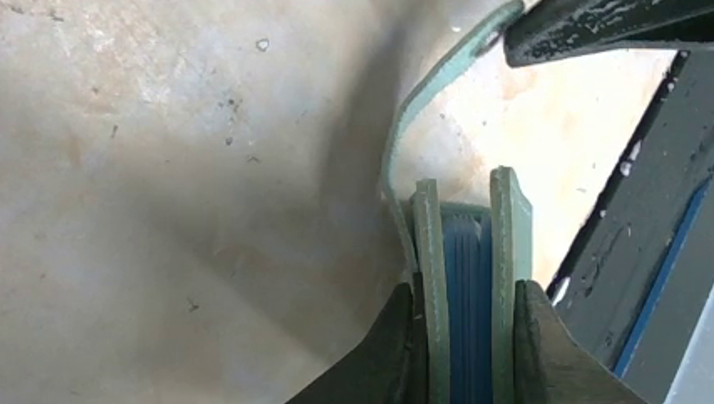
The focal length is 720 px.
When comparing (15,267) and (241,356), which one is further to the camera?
(241,356)

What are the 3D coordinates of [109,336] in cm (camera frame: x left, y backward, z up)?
(4.3, -13.5, -2.4)

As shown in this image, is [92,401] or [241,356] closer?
[92,401]

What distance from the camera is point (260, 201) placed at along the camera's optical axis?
152mm

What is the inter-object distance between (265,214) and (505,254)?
0.06 m

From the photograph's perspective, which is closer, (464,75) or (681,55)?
(464,75)

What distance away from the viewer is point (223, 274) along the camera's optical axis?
149 millimetres

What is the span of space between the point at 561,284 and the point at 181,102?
0.15m

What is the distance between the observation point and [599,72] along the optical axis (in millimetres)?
240

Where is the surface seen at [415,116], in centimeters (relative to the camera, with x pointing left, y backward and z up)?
(-1.5, -17.7, 2.1)

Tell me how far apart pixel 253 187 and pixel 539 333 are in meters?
0.07

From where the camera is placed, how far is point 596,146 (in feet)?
0.81

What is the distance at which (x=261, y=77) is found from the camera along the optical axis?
0.15 m

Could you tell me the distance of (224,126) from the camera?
0.472ft

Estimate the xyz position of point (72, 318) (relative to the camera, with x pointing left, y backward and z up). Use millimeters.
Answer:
(47, -130, -20)

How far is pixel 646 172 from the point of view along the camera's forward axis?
0.28 metres

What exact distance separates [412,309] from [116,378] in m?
0.06

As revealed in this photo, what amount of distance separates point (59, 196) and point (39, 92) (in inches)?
0.66

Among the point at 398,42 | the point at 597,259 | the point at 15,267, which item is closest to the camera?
the point at 15,267

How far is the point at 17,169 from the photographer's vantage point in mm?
120

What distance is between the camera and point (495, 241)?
0.12 meters

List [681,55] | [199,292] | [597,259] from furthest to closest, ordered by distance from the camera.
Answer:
1. [681,55]
2. [597,259]
3. [199,292]

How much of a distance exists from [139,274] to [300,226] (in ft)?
0.12
